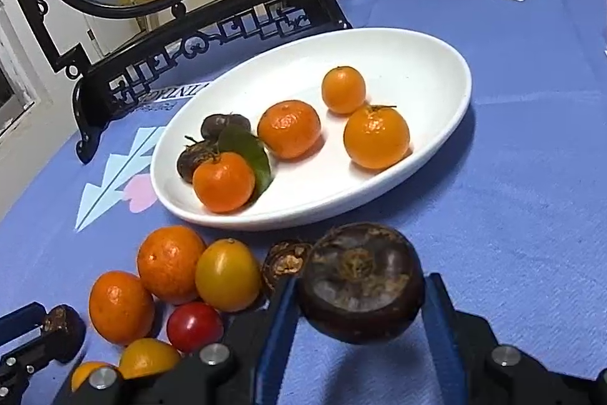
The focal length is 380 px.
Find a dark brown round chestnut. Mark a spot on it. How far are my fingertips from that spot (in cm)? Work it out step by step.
Where the fingertips would meet: at (361, 290), depth ~ 12.9 cm
Dark brown round chestnut: at (360, 290), depth ~ 11.2 cm
Forward = object depth - fingertip depth = 11.2 - 12.9 = -1.7 cm
Right of the fingertips ~ -0.1 cm
Down from the fingertips ~ -0.5 cm
Straight-line distance = sqrt(forward**2 + right**2 + down**2) = sqrt((-1.7)**2 + (-0.1)**2 + (-0.5)**2) = 1.8 cm
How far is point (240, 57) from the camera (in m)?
0.481
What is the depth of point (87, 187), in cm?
34.7
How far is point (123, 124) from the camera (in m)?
0.445
